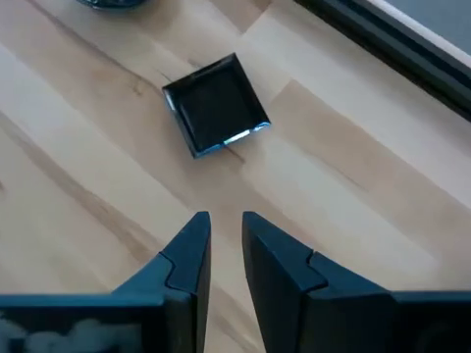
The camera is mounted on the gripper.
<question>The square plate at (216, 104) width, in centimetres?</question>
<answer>Approximately 6.4 centimetres.</answer>
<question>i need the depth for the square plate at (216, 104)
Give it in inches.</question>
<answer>It's about 9.8 inches away.</answer>
